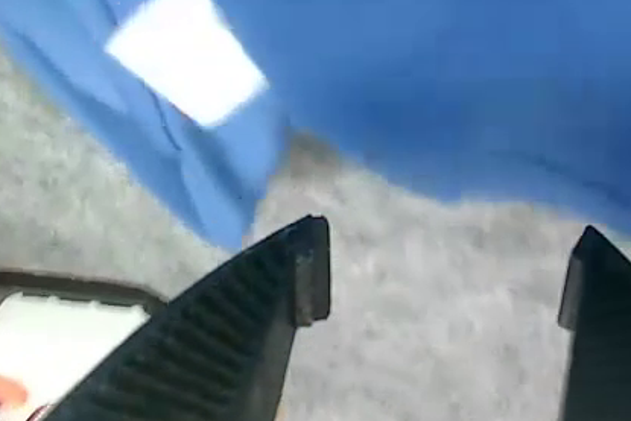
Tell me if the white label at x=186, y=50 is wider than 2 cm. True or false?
True
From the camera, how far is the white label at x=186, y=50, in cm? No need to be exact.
Roughly 16 cm.
